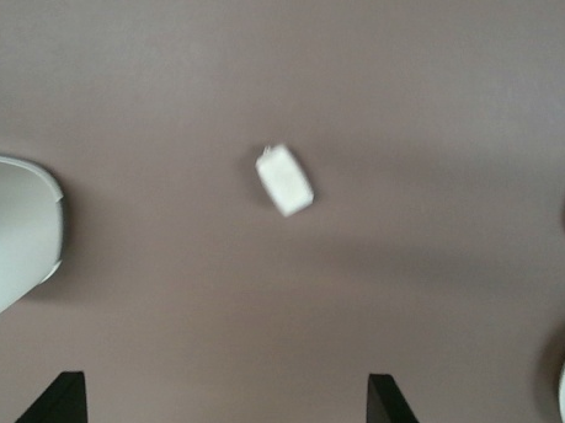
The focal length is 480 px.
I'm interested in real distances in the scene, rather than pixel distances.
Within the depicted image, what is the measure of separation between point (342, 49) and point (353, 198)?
149mm

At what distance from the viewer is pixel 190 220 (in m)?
0.51

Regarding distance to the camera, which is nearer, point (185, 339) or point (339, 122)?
point (339, 122)

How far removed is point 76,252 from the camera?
51.1 centimetres

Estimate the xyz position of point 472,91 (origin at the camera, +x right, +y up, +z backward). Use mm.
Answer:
(187, 118, -483)

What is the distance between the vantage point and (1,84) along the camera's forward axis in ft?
1.53

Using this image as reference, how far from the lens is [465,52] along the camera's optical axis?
0.47 m

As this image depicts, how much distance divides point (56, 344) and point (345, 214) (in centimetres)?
36.4

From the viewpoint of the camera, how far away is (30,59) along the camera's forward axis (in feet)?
1.52

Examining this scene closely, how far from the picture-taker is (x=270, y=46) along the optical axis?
0.47 metres

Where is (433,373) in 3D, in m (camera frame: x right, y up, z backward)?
(0.174, -0.187, -0.556)

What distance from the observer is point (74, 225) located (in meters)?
0.50

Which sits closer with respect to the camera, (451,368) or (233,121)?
(233,121)

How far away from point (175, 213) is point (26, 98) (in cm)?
19.0

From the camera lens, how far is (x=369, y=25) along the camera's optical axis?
0.47 meters

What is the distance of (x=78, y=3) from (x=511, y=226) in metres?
0.49

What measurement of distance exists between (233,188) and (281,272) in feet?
0.35

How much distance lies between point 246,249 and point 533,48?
34.6 centimetres

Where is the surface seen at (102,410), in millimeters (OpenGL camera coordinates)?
(-217, -240, -558)

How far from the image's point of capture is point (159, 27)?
18.10 inches

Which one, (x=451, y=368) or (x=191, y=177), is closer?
(x=191, y=177)

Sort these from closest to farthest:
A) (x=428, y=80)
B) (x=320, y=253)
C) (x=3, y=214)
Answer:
1. (x=3, y=214)
2. (x=428, y=80)
3. (x=320, y=253)

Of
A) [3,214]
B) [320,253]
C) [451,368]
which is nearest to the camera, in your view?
[3,214]
